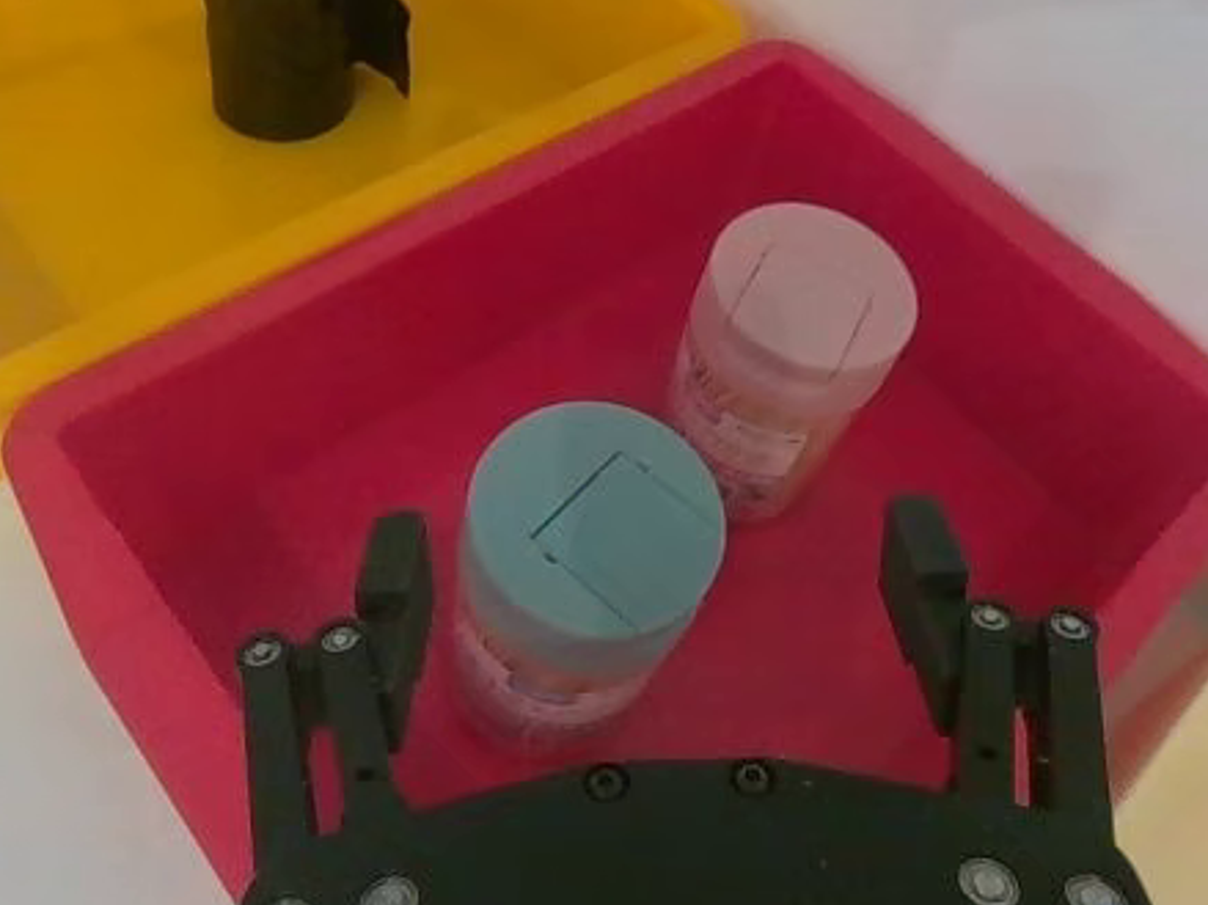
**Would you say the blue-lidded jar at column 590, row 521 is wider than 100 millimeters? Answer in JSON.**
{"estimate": false}

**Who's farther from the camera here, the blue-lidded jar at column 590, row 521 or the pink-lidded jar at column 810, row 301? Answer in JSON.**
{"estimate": "pink-lidded jar"}

